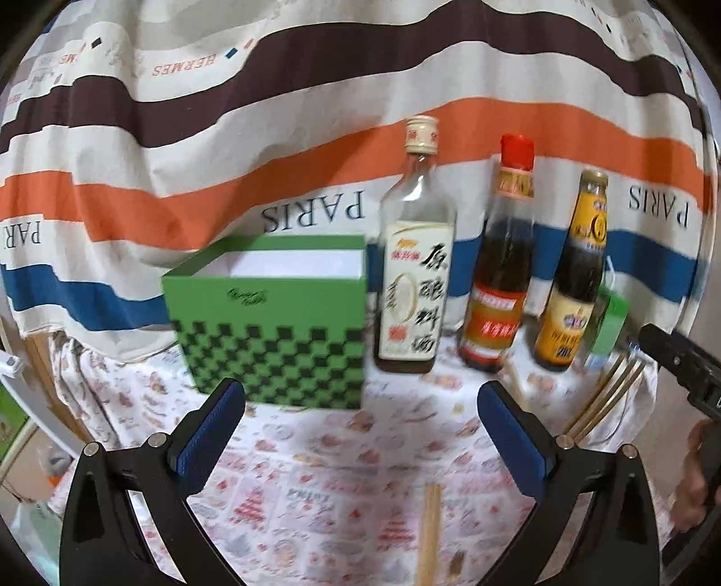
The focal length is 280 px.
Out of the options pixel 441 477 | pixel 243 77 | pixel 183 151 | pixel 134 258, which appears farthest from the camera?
pixel 441 477

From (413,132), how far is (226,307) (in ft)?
0.685

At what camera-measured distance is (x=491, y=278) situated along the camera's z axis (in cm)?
25.2

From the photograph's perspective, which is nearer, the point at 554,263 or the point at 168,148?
the point at 168,148

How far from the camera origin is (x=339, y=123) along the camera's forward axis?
235mm

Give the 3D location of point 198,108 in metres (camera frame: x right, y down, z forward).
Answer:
(-0.166, -0.199, 0.199)

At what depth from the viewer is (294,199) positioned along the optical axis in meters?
0.298

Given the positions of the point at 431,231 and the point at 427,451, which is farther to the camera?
the point at 427,451

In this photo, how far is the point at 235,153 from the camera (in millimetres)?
204

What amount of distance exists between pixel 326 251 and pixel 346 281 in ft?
0.444

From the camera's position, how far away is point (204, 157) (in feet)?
0.658

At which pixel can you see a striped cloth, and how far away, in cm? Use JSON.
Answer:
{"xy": [225, 135], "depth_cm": 18.9}

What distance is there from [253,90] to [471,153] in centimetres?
20.3

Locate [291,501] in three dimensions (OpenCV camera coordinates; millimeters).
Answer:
(-83, 246, 267)

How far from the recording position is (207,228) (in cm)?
24.8

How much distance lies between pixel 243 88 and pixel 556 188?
31.7cm

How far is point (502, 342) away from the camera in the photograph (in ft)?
0.879

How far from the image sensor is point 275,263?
1.043 feet

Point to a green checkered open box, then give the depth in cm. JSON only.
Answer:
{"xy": [271, 316], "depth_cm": 20.0}
